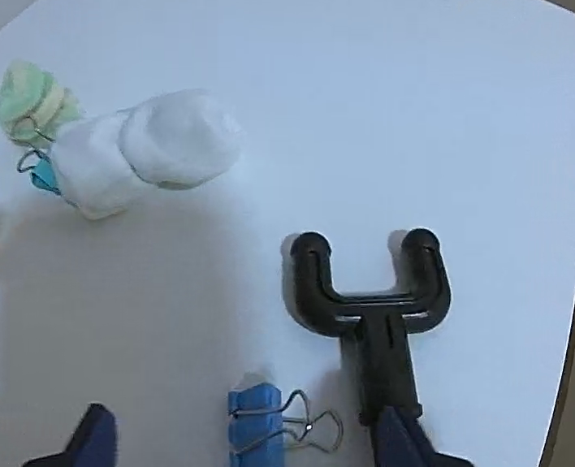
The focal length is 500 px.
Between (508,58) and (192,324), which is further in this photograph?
(508,58)

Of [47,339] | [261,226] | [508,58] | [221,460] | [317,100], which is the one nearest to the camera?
[221,460]

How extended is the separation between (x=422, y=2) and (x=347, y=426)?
0.802ft

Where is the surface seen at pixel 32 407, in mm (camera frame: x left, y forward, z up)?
(84, 142, -56)

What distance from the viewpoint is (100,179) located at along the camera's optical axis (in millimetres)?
166

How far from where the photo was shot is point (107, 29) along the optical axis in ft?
0.85

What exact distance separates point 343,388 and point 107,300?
8.5 centimetres

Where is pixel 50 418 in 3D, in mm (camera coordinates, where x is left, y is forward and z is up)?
(76, 140, -59)

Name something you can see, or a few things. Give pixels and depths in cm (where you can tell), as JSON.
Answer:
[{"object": "teal binder clip", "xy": [45, 177], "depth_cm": 18.5}, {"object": "green hair tie", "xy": [29, 96]}, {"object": "blue binder clip", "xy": [257, 441], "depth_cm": 12.9}, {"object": "white tissue wad", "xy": [155, 153], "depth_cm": 16.3}]

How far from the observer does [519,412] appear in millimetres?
142

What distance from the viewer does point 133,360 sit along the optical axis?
15.2 cm

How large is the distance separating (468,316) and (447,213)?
0.04m

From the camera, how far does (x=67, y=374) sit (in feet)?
0.49

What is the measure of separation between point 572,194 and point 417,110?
0.08 m

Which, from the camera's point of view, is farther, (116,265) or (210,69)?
(210,69)

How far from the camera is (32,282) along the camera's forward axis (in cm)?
16.8

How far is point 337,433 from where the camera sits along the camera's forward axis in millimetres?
140

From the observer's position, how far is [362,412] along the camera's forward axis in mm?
137
